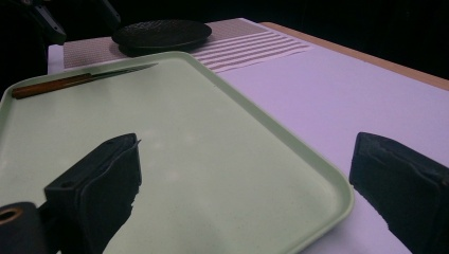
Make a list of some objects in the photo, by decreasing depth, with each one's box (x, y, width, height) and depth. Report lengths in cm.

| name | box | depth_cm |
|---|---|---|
| black round plate | [112, 20, 100, 30] | 52.7 |
| striped cloth placemat | [64, 19, 247, 54] | 49.9 |
| light green tray | [0, 52, 354, 202] | 20.1 |

